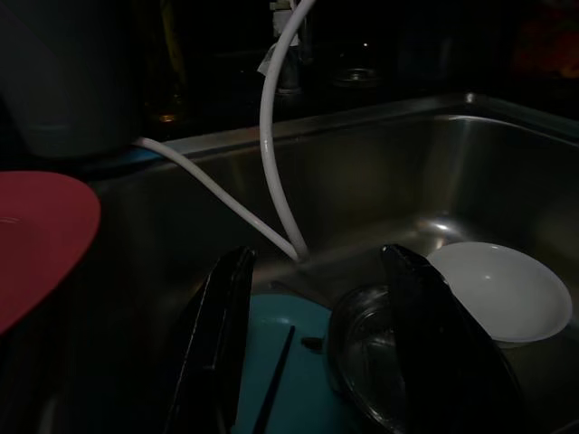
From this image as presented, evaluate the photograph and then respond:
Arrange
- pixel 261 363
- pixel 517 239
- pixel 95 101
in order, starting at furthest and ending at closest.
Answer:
pixel 517 239 → pixel 261 363 → pixel 95 101

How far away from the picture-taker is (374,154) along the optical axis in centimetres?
47.5

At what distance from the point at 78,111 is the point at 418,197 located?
430 millimetres

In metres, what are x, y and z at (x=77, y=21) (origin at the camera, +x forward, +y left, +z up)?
(0.284, 0.167, 0.150)

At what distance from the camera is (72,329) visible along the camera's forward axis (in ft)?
0.711

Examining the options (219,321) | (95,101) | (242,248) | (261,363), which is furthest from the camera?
(261,363)

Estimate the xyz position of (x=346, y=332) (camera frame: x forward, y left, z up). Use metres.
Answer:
(0.335, -0.050, -0.108)

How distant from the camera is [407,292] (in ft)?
0.293

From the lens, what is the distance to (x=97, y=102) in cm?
31.6

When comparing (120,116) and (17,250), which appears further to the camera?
(120,116)

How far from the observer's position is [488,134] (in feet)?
1.569

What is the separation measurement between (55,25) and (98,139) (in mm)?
91

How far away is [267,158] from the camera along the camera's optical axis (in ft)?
0.983

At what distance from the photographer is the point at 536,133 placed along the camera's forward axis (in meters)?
0.432

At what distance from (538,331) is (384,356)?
0.181 metres

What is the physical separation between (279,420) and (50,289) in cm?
25.6

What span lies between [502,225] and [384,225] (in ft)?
0.500

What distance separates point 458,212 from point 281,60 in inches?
13.94

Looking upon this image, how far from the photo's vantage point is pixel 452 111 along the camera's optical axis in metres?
0.496

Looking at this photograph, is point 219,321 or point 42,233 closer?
point 219,321

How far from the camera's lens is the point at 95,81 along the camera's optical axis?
1.018ft

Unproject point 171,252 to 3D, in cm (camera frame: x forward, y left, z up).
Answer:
(41.2, 13.5, -4.3)

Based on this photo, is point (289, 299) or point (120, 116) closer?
point (120, 116)
